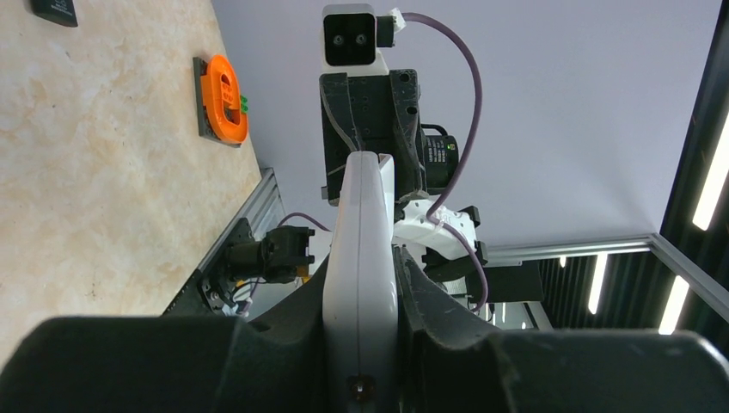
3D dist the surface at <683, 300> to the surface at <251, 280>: 2587 mm
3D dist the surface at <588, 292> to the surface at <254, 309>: 3332 mm
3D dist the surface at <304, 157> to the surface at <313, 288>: 802 mm
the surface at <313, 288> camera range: 98 mm
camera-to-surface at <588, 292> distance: 3216 mm
